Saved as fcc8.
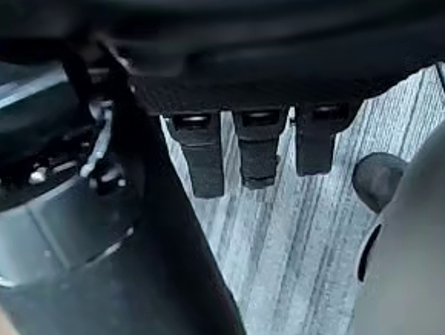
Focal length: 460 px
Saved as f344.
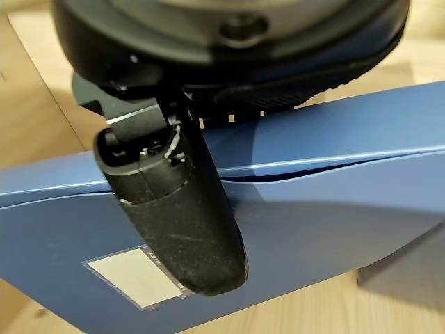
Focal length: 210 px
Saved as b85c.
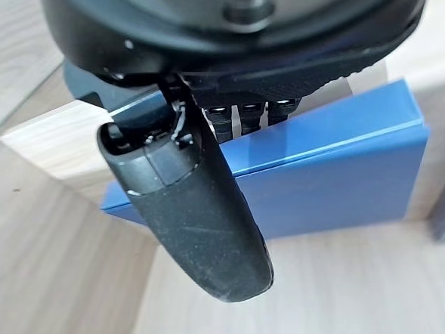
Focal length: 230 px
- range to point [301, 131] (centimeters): 13.0
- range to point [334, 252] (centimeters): 34.0
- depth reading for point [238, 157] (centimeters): 14.7
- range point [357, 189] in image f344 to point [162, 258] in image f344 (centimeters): 8.0
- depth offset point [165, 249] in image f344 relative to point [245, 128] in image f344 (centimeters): -2.8
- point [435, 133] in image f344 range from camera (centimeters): 7.7
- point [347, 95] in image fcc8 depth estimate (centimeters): 6.9
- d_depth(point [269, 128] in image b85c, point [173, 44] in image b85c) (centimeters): 9.7
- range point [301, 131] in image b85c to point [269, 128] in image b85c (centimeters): 2.2
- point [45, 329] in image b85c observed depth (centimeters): 27.0
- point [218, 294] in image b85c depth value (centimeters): 8.6
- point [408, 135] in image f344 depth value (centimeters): 7.8
